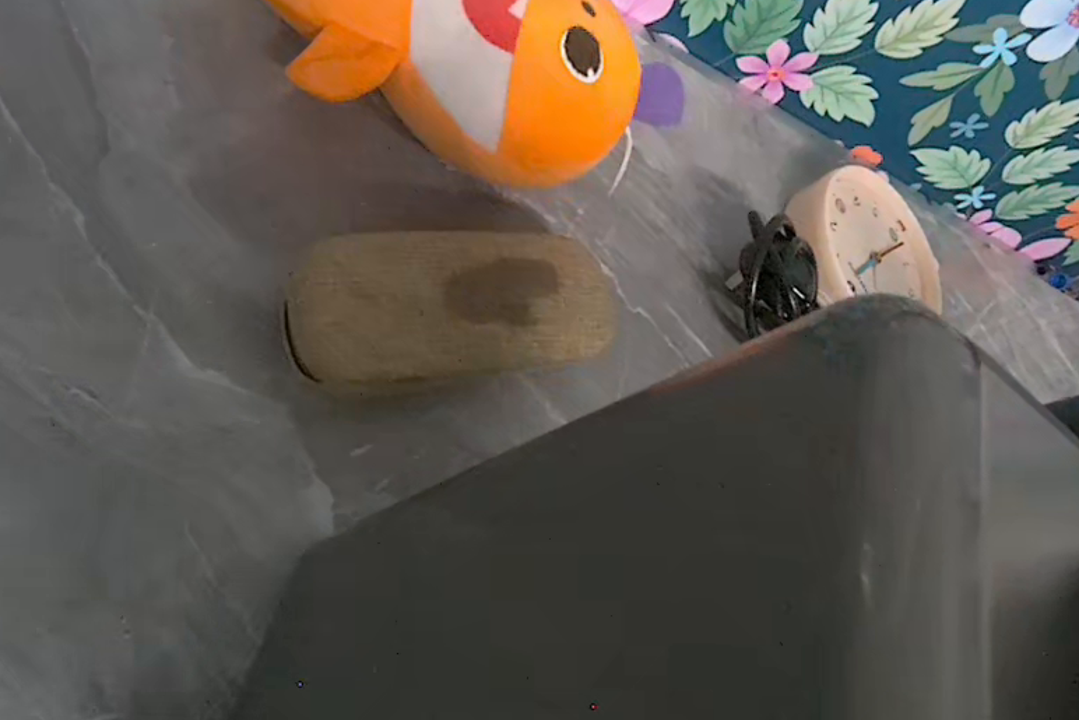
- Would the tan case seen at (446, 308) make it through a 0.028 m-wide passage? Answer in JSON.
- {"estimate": false}
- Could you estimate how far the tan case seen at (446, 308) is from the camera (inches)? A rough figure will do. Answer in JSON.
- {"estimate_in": 15}
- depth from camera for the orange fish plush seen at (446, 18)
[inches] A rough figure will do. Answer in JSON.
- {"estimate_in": 15}
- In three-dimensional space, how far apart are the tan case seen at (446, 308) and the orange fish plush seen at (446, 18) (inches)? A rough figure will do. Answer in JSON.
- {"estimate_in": 4}
